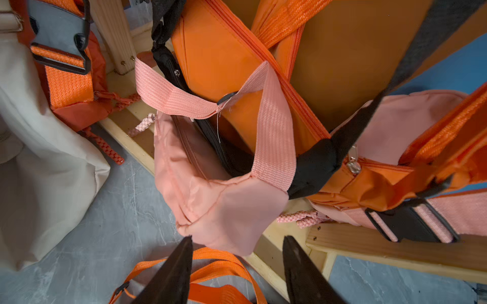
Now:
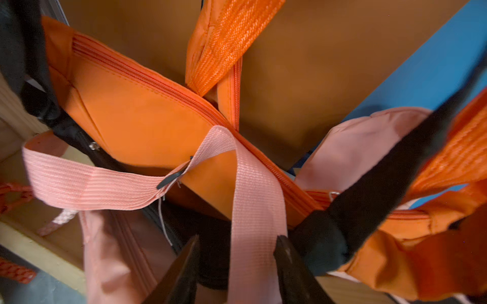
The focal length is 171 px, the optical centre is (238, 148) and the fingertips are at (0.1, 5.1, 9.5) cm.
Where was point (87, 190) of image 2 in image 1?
[169, 100]
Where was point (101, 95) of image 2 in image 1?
[197, 29]
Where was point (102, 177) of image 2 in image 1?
[179, 94]
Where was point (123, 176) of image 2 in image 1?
[193, 97]
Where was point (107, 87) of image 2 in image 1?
[203, 23]
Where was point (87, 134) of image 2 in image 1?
[176, 61]
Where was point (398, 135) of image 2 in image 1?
[431, 115]
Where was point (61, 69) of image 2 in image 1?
[186, 2]
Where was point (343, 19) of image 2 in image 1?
out of view
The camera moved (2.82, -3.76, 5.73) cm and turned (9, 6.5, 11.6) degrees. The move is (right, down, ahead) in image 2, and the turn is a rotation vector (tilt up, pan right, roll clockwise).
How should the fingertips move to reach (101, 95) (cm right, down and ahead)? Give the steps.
Same point in image 1: (197, 29)
Lens distortion: small
Without the rotation = (197, 29) rotated by (-9, -6.5, -11.6) degrees = (161, 73)
Parallax in x = 161 - 101 = 60 px
Pixels from centre = 161 - 238 = -77 px
Depth = (focal length * move right - pixels from centre * move ahead) / parallax = (171 * 2.82 - (-77) * 5.73) / 60 = (482.22 - (-441.21)) / 60 = 923.43 / 60 = 15.4 cm
Right of the camera ~ -12.3 cm
Down from the camera ~ -4.4 cm
From the fingertips = (right, down, depth) - fingertips = (-12.3, -4.4, 15.4) - (0.1, 5.1, 9.5) = (-12.4, -9.5, 5.9) cm
Between the fingers? no
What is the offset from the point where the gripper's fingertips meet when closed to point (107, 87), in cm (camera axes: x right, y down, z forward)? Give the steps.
Same point in image 1: (203, 23)
Lens distortion: small
Without the rotation = (203, 23) rotated by (-9, -6.5, -11.6) degrees = (166, 67)
Parallax in x = 166 - 107 = 59 px
Pixels from centre = 166 - 238 = -72 px
Depth = (focal length * move right - pixels from centre * move ahead) / parallax = (171 * 2.82 - (-72) * 5.73) / 59 = (482.22 - (-412.56)) / 59 = 894.78 / 59 = 15.2 cm
Right of the camera ~ -11.7 cm
Down from the camera ~ -5.0 cm
From the fingertips = (right, down, depth) - fingertips = (-11.7, -5.0, 15.2) - (0.1, 5.1, 9.5) = (-11.8, -10.1, 5.7) cm
Between the fingers? no
